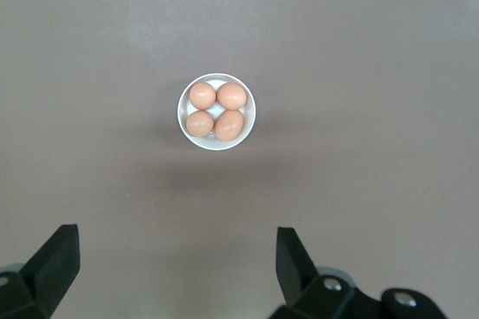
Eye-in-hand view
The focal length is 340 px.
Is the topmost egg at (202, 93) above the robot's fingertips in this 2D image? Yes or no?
Yes.
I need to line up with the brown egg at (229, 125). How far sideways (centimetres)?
right 5.4
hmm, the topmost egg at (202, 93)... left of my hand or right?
right
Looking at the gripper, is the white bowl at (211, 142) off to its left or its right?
right
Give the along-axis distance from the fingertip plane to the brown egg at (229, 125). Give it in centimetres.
35.4
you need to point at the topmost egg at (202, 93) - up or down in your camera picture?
up
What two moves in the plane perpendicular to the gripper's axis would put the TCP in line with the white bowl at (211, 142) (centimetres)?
right 2.8, down 3.3
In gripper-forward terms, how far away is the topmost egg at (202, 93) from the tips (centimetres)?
35.1
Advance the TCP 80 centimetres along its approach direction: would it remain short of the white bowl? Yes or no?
No.
